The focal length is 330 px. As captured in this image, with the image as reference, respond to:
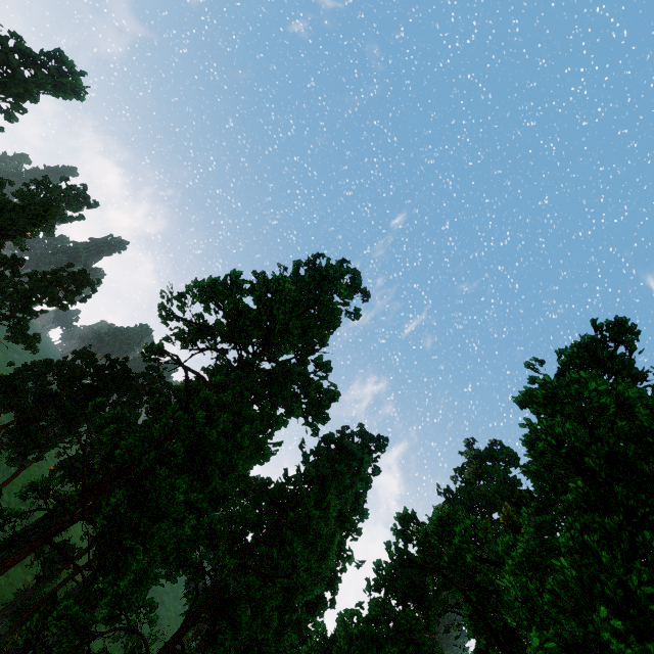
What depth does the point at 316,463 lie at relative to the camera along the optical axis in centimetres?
2459

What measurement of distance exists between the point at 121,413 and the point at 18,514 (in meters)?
6.57

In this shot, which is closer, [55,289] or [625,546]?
[625,546]

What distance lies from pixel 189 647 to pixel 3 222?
6233cm

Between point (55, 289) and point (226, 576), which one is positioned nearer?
point (226, 576)

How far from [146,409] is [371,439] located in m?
29.7

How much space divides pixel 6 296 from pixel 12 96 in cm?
4773

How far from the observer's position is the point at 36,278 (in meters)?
47.4

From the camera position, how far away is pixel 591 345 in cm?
1898

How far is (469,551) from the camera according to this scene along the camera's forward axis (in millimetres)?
13977

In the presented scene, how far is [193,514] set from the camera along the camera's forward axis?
17406 mm

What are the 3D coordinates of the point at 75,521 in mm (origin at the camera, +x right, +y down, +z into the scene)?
(-13493, 10427, 17516)

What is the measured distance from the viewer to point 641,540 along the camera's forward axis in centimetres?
818

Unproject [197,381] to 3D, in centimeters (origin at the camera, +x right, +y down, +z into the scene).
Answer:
(-1397, 591, 3534)

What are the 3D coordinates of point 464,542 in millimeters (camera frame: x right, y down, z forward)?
(5320, 8325, 12656)

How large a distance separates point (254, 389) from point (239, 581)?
11779 mm

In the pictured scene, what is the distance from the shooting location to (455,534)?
13.7 meters

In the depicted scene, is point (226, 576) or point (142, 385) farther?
point (142, 385)

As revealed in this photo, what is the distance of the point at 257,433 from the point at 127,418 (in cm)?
844

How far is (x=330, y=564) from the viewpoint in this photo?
1948cm

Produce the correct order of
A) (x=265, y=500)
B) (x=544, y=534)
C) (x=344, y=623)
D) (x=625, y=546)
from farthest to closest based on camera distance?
(x=265, y=500) → (x=344, y=623) → (x=544, y=534) → (x=625, y=546)

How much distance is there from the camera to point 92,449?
35.2m

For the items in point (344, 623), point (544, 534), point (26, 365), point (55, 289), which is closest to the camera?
point (544, 534)
